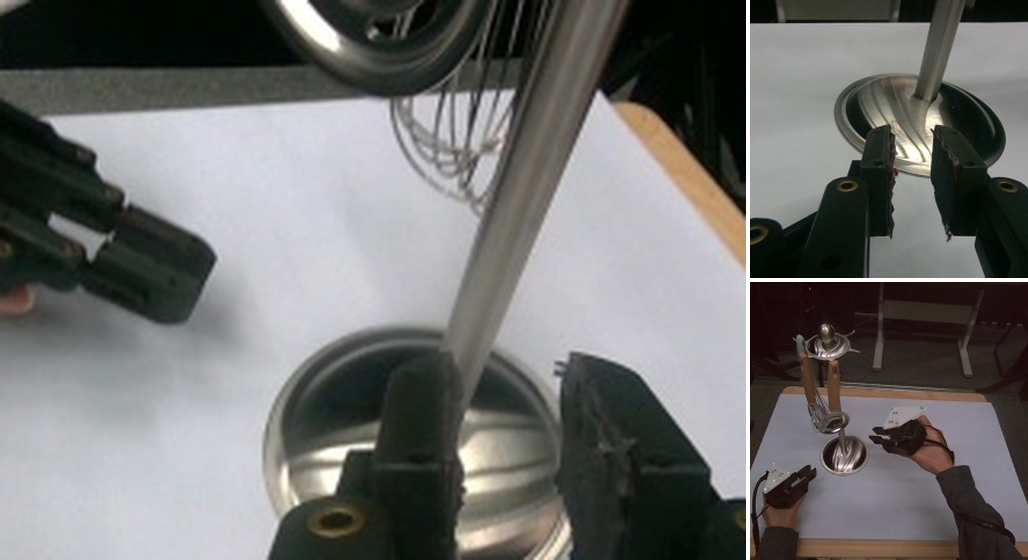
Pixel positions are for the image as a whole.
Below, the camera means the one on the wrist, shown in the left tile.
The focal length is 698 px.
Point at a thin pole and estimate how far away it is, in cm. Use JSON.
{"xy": [527, 193], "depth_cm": 19.3}
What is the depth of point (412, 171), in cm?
43.8
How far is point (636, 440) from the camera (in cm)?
8.1
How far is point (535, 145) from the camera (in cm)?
18.2
